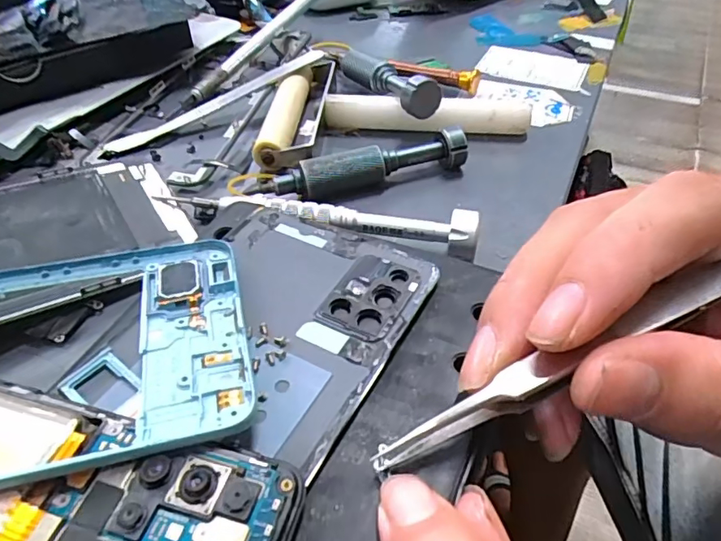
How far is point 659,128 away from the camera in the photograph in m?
1.57

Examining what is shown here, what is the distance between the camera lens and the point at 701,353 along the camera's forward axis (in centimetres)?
11.7

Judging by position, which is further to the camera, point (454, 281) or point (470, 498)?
point (454, 281)

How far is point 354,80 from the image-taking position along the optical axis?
0.28 meters

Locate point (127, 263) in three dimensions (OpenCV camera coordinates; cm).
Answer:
(-7.3, -0.2, 16.4)

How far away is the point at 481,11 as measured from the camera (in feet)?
1.21

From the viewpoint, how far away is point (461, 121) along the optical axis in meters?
0.25

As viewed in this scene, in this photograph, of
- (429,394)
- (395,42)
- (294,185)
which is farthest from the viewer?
(395,42)

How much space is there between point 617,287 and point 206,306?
4.20 inches

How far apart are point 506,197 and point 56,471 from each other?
0.607 ft

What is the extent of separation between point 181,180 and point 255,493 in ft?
0.51

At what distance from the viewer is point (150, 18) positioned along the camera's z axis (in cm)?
28.0

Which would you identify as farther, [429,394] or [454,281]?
[454,281]

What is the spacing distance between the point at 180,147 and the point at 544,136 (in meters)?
0.18

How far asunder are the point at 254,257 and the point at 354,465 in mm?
79

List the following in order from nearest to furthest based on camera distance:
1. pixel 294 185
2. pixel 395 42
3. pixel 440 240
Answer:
pixel 440 240, pixel 294 185, pixel 395 42

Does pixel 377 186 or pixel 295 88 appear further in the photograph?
pixel 295 88

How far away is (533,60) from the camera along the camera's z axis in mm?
311

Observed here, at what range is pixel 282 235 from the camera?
0.596 ft

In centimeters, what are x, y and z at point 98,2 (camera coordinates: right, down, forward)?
(-14.8, -15.2, 29.6)

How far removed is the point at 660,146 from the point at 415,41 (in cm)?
143.5

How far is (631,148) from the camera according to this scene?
58.89 inches

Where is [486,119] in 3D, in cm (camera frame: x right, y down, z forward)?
(6.0, -7.1, 24.7)
